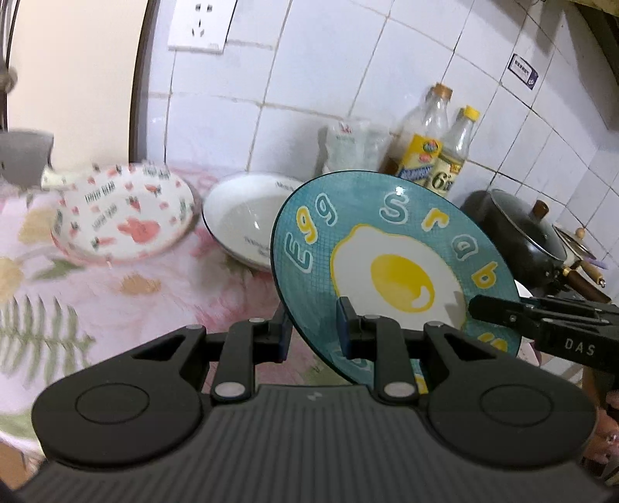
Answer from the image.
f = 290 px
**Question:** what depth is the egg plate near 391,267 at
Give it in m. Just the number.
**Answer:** 0.210

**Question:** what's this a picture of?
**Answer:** a black gripper holds up a teal plate with a fried egg design over a table with a floral cover, with other plates and bottles behind it.

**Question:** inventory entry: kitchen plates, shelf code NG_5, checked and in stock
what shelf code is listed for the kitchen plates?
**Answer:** the shelf code listed is NG_5.

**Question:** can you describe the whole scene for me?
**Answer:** it's a kitchen-like spot with white tiled walls and a table covered in a pink floral cloth. a black gripper is in front of a decorated plate, with two more plates resting further back on the left. a couple of bottles and a dark lidded pot sit toward the back on the right.

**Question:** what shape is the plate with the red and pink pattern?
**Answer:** round

